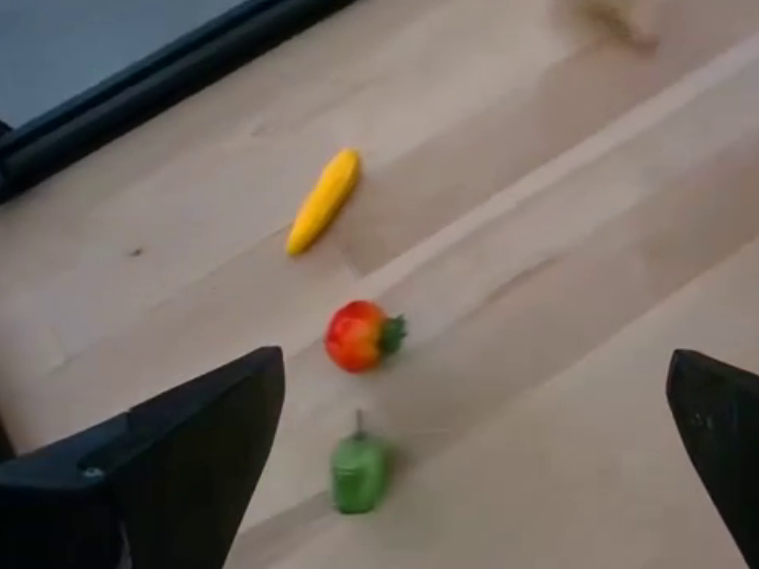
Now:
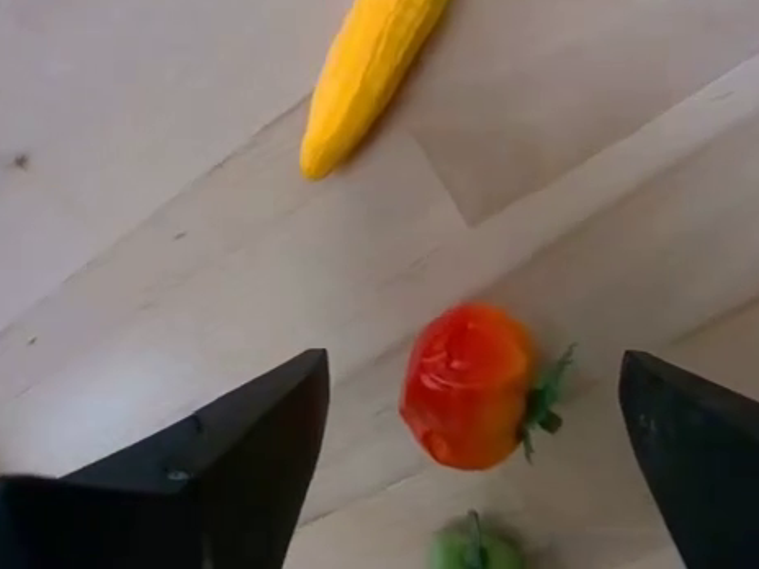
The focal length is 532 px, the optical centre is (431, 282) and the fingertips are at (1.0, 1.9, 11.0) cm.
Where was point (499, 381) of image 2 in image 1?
[369, 323]
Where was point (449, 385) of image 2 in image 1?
[348, 324]
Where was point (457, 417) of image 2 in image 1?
[352, 337]
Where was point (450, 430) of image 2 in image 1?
[349, 343]
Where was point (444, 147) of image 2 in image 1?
[348, 245]
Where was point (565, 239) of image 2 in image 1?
[400, 284]
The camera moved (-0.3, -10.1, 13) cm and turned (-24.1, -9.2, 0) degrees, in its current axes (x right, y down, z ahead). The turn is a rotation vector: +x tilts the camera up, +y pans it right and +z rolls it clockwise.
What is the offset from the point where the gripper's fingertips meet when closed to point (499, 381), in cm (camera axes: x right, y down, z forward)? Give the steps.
Same point in image 1: (369, 323)
Lens distortion: small
With the camera's turn undone = (369, 323) rotated by (24.1, 9.2, 0) degrees = (455, 92)
Disparity in y = 92 - 381 = -289 px
Pixels from centre = 92 - 282 = -190 px
Depth = (focal length · move down - pixels from centre · move ahead) / disparity = (532 · (-10.1) - (-190) · 13) / (-289) = (-5373.2 - (-2470)) / (-289) = -2903.2 / (-289) = 10.0 cm
Right of the camera = (x - centre x) · depth / focal length = (499 - 431) · 10.0 / 532 = 1.3 cm
Down from the camera = (y - centre y) · depth / focal length = (381 - 282) · 10.0 / 532 = 1.9 cm
Offset = (right, down, depth) - fingertips = (1.3, 1.9, 10.0) - (1.0, 1.9, 11.0) = (0.3, 0.0, -1.0) cm
Between the fingers? yes
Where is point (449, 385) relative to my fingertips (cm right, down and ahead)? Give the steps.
Same point in image 1: (348, 324)
Lens distortion: small
With the camera's turn undone = (348, 324) rotated by (24.1, 9.2, 0) degrees = (433, 93)
Disparity in y = 93 - 385 = -292 px
Pixels from centre = 93 - 282 = -189 px
Depth = (focal length · move down - pixels from centre · move ahead) / disparity = (532 · (-10.1) - (-189) · 13) / (-292) = (-5373.2 - (-2457)) / (-292) = -2916.2 / (-292) = 10.0 cm
Right of the camera = (x - centre x) · depth / focal length = (449 - 431) · 10.0 / 532 = 0.3 cm
Down from the camera = (y - centre y) · depth / focal length = (385 - 282) · 10.0 / 532 = 1.9 cm
Offset = (right, down, depth) - fingertips = (0.3, 1.9, 10.0) - (1.0, 1.9, 11.0) = (-0.7, 0.0, -1.0) cm
Between the fingers? yes
